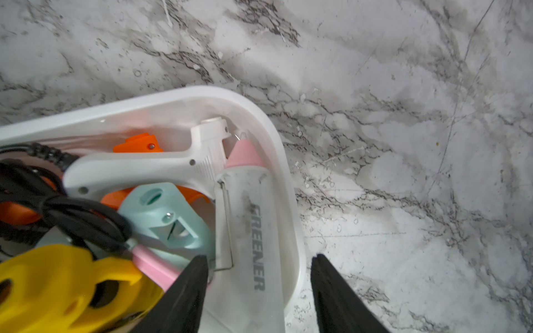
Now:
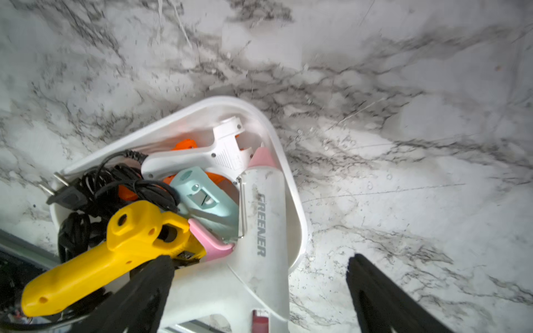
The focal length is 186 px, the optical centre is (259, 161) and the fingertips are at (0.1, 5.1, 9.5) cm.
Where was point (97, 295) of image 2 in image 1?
out of view
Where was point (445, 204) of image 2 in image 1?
[391, 250]
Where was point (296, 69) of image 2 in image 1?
[292, 96]
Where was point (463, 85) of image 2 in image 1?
[416, 151]
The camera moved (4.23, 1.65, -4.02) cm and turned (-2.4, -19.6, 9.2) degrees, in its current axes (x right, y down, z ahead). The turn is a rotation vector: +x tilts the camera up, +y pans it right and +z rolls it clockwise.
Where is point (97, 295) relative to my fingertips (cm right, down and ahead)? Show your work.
Match in image 1: out of view, so can't triangulate
Estimated depth ≈ 16.4 cm
Right of the camera ≈ -14.3 cm
Down from the camera ≈ 11.0 cm
From the fingertips = (right, down, depth) - fingertips = (-14.3, 11.0, 16.4) - (0.1, 5.1, 9.5) = (-14.4, 5.9, 6.9) cm
Is that point where the fingertips would close? no
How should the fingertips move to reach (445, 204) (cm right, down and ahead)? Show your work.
Match in image 1: (391, 250)
Lens distortion: small
Corrected for the turn = (391, 250) rotated by (2.4, 19.6, -9.2) degrees = (539, 239)
Shift in x = 539 - 445 = 94 px
Pixels from centre = 539 - 259 = 280 px
Depth = (focal length × move right - pixels from centre × move ahead) / shift = (186 × 4.23 - 280 × (-4.02)) / 94 = (786.78 - (-1125.6)) / 94 = 1912.38 / 94 = 20.3 cm
Right of the camera ≈ 20.2 cm
Down from the camera ≈ 4.4 cm
From the fingertips = (right, down, depth) - fingertips = (20.2, 4.4, 20.3) - (0.1, 5.1, 9.5) = (20.1, -0.7, 10.8) cm
Is that point where the fingertips would close? no
